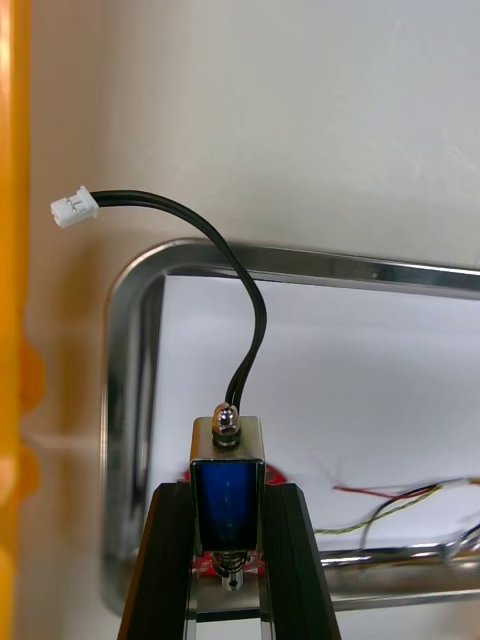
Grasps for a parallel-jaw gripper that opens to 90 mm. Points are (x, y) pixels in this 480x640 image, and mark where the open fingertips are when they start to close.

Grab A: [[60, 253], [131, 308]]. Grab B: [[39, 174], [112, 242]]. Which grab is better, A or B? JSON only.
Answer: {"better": "B", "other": "misses"}

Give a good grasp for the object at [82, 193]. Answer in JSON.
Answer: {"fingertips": [[61, 169], [104, 236]]}

